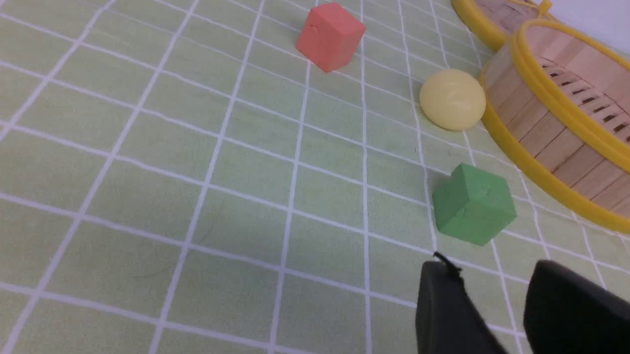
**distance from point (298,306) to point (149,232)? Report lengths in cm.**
Approx. 7.8 centimetres

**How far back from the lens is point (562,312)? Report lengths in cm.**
Approx. 9.6 centimetres

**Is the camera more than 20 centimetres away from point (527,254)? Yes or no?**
Yes

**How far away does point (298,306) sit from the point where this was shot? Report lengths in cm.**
Approx. 21.4 centimetres

